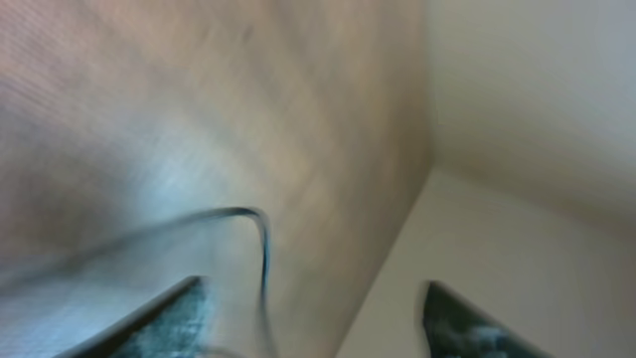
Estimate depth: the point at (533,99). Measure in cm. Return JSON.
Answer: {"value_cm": 51.8}
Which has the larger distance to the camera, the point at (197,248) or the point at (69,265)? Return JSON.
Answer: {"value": "point at (197,248)"}
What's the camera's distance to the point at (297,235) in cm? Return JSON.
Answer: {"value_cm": 40.8}
